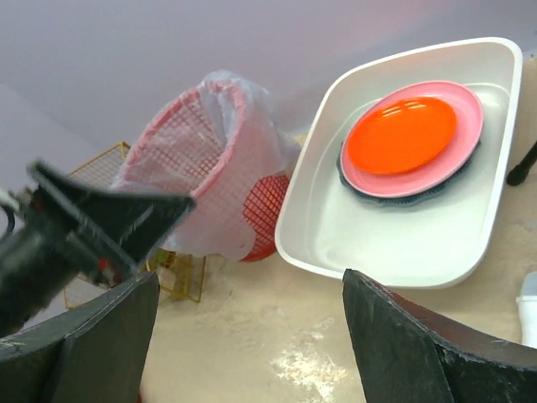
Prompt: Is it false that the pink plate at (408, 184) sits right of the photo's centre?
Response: No.

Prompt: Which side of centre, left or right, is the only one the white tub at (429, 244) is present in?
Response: Right.

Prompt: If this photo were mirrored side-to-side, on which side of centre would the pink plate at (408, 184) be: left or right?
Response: Left.

